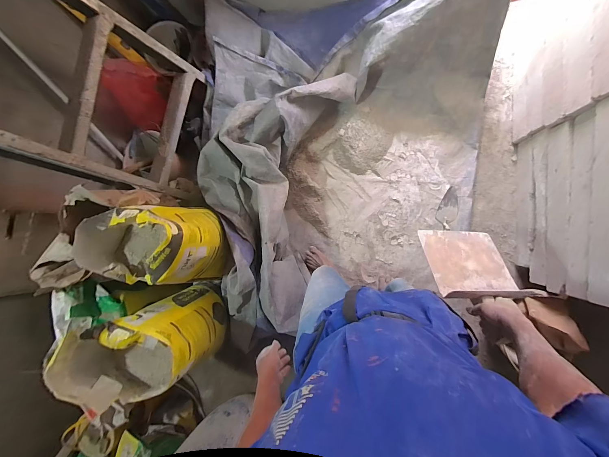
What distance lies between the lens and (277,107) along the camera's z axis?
1036 millimetres

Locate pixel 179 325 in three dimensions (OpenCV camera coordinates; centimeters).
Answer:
(-42.8, 33.1, 92.8)

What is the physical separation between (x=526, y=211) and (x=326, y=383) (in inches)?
49.16

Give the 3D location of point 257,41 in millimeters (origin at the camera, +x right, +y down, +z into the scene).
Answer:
(-230, -924, 1336)

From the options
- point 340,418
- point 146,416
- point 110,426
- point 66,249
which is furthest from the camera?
point 146,416

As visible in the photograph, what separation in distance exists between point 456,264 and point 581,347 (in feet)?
1.919

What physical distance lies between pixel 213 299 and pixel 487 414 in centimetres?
114.2

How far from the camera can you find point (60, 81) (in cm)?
114.1

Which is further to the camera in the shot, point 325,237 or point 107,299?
point 325,237

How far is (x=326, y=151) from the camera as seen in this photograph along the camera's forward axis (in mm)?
1359

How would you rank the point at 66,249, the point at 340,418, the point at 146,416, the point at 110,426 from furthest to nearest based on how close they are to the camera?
1. the point at 146,416
2. the point at 110,426
3. the point at 66,249
4. the point at 340,418

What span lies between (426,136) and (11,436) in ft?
6.658

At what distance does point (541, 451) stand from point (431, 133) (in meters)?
1.318

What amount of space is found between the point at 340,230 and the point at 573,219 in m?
0.838

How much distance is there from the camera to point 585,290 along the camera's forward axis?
0.827 meters

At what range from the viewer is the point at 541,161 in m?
1.052

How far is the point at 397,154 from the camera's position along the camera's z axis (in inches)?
50.94

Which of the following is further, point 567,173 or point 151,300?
point 151,300

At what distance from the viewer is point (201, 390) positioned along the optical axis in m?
1.448

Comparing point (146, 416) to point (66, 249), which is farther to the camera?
point (146, 416)

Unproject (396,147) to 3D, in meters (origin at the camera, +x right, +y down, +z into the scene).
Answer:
(0.439, -0.385, 1.292)

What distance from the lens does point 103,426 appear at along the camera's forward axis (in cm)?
108.6

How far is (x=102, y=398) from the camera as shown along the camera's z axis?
83.4 centimetres
